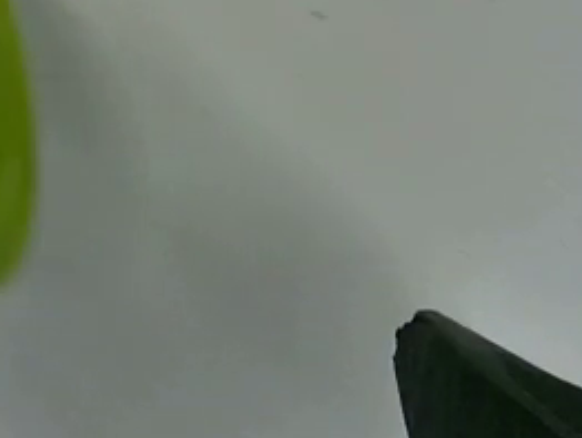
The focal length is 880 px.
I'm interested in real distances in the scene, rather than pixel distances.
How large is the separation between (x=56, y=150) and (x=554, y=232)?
0.209m

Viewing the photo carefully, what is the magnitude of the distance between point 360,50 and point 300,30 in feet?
0.088

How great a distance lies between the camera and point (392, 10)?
14.64 inches

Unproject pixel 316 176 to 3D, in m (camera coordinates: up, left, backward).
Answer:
(0.018, -0.010, -0.366)

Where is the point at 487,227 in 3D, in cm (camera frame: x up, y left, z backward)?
(-0.3, -7.6, -35.7)

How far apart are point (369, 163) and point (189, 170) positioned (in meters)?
0.075

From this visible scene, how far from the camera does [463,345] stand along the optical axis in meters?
0.128

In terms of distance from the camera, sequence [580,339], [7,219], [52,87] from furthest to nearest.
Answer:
[52,87] > [580,339] > [7,219]

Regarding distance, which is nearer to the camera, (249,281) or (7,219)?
(7,219)

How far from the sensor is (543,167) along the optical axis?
1.173 feet

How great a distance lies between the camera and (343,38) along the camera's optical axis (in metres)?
0.372

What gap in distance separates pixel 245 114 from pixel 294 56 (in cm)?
3.2

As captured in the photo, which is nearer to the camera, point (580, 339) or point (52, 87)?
point (580, 339)

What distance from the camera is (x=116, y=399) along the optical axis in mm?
362

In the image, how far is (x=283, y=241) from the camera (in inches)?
14.32

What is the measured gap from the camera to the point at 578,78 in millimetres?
361

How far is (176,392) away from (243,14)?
163 mm

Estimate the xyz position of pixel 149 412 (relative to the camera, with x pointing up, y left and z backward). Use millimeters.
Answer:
(-80, 59, -360)

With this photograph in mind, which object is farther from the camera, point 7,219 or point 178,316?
point 178,316

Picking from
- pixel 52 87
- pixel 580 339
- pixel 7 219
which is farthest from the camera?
pixel 52 87

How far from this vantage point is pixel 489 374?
0.381ft

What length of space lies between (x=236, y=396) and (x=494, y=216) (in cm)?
12.5

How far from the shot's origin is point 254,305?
1.186ft
